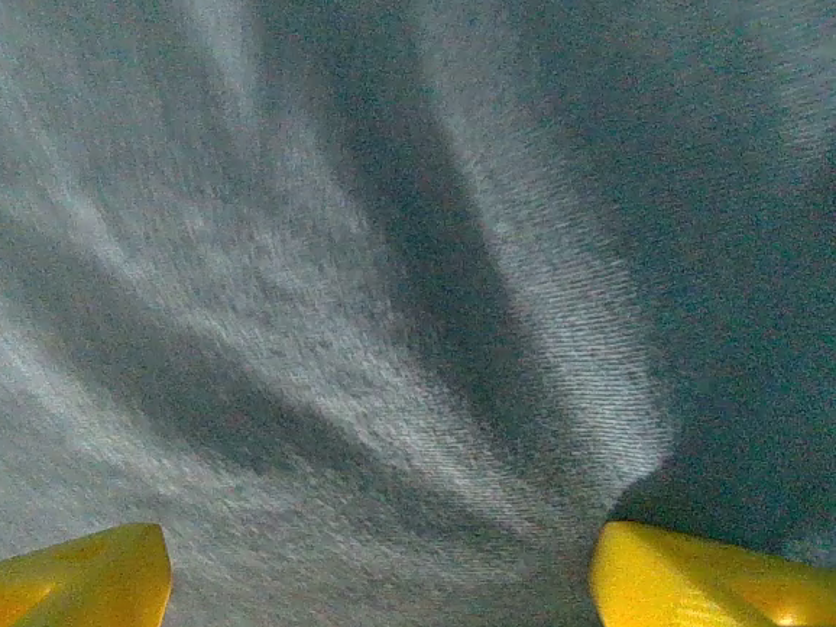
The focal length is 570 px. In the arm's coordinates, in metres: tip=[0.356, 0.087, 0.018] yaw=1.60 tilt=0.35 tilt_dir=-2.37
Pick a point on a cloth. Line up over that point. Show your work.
Cloth: at (381, 291)
Where the gripper would land: (393, 529)
Offset right in the picture ≈ -0.002 m
Offset up in the picture ≈ 0.042 m
Picture right, in the arm's axes = (cos(yaw), sin(yaw)) = (cos(1.60), sin(1.60)) = (-0.029, 1.000)
Picture up, in the arm's axes = (-sin(yaw), cos(yaw)) = (-1.000, -0.029)
Move = offset right * picture right + offset up * picture up = -0.002 * (-0.029, 1.000) + 0.042 * (-1.000, -0.029) = (-0.042, -0.003) m
Goal = tip + move = (0.356, 0.087) + (-0.042, -0.003) = (0.314, 0.084) m
Length of the move = sqrt((-0.042)^2 + (-0.003)^2) = 0.042 m
Lined up to begin with (within 0.02 m)? 0.042 >= 0.02, so no
